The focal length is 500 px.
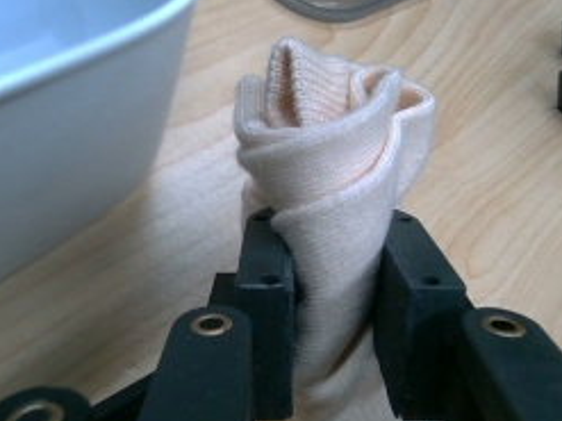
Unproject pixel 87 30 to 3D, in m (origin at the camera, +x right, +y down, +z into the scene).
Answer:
(-0.065, -0.060, 0.166)

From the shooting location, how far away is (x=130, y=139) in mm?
125

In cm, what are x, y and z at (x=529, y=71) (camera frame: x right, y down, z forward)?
(13.7, -7.7, 27.4)

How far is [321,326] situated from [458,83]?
0.198 meters

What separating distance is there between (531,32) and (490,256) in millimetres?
173

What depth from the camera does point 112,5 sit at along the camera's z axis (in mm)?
150

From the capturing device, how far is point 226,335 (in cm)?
6.7

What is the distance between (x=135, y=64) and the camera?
3.86 inches

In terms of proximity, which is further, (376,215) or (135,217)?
(135,217)

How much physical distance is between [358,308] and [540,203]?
0.549 ft

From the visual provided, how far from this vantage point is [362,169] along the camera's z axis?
8.3cm

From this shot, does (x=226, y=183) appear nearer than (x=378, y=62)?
Yes

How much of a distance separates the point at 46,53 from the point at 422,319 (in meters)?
0.162

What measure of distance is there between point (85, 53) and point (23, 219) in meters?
0.051

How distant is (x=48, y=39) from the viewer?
175 mm

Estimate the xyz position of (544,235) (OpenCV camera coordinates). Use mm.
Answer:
(114, 11, 212)

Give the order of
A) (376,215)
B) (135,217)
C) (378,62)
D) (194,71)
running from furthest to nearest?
1. (378,62)
2. (194,71)
3. (135,217)
4. (376,215)

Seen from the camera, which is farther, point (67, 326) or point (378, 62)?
point (378, 62)

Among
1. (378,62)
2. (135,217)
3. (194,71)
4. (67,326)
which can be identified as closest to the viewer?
(67,326)

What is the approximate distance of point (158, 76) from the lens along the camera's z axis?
0.112 metres

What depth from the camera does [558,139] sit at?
0.251 metres

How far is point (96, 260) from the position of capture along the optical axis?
14.7 cm

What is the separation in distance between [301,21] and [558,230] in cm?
15.1
